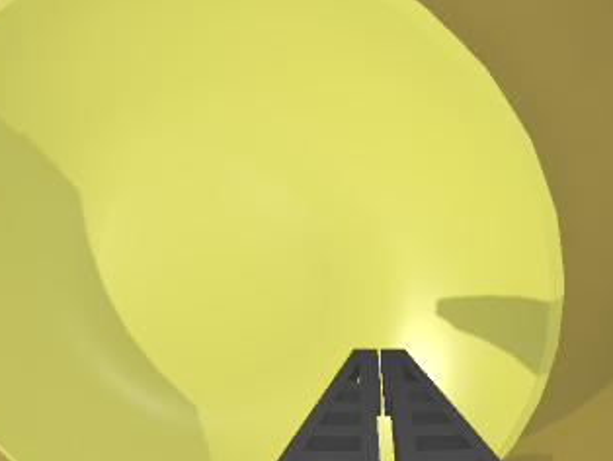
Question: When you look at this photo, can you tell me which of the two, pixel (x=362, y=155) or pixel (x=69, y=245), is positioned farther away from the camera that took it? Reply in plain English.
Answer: Of pixel (x=362, y=155) and pixel (x=69, y=245), the camera is farther from pixel (x=69, y=245).

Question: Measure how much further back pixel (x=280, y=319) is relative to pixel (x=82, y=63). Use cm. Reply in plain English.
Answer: With pixel (x=82, y=63) set to zero depth, pixel (x=280, y=319) sits at 3.3 centimetres.

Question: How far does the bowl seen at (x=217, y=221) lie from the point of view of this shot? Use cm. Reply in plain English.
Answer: The scene depth at the bowl seen at (x=217, y=221) is 12.5 centimetres.

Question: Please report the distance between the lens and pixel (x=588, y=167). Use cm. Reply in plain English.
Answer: The picture puts pixel (x=588, y=167) at a depth of 11.2 centimetres.

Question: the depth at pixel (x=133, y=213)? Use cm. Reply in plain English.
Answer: From the lens, pixel (x=133, y=213) is about 12.7 centimetres away.

